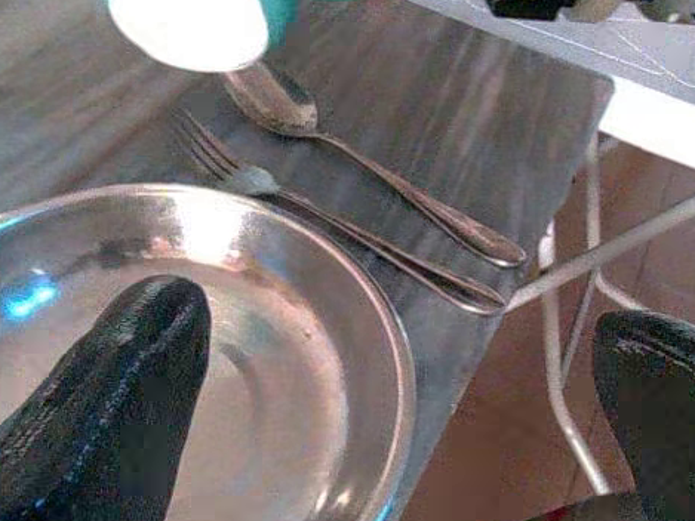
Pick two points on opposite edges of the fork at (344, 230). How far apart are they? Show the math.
True size ≈ 17.3 cm
Edges: (174, 131), (489, 315)
Size in the image = √((489 - 174)² + (315 - 131)²) = 365 px
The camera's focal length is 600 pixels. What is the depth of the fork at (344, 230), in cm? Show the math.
Depth = focal length × true size / size in the image = 600 × 17.3 / 365 = 28.4 cm
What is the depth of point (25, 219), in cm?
20.4
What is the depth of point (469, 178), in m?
0.312
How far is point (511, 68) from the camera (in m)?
0.404
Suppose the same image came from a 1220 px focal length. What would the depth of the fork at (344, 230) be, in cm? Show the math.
Depth = focal length × true size / size in the image = 1220 × 17.3 / 365 = 57.8 cm
